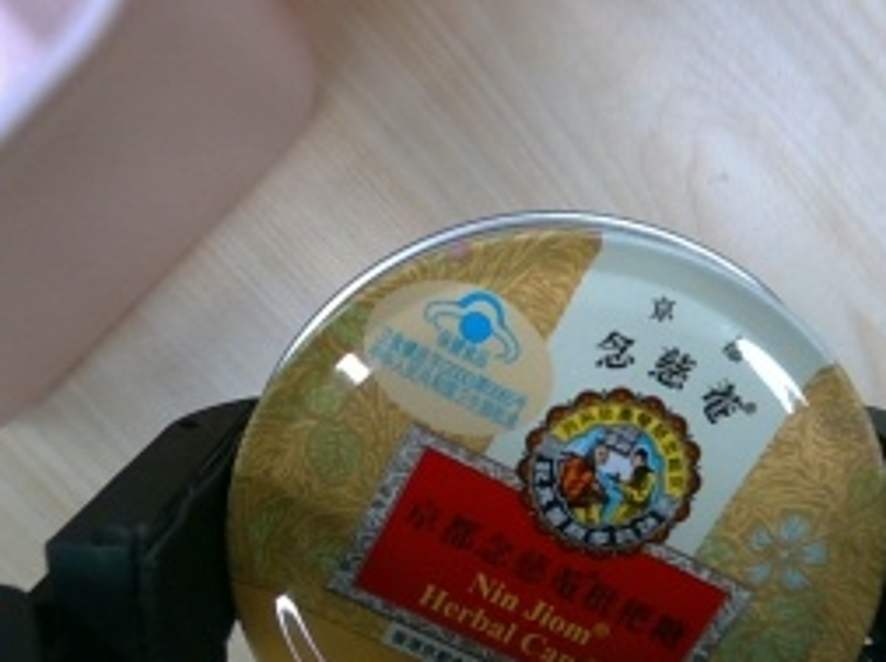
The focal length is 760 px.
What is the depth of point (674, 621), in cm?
7.1
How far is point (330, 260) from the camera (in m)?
0.214
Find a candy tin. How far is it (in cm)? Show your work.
Location: (558, 506)
Endpoints: (229, 513), (884, 513)
Span in the image = 884 − 229 = 655 px
Actual span ≈ 6.1 cm
Depth = focal length × actual span / span in the image = 760 × 6.1 / 655 = 7.1 cm
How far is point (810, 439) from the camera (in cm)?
6.7
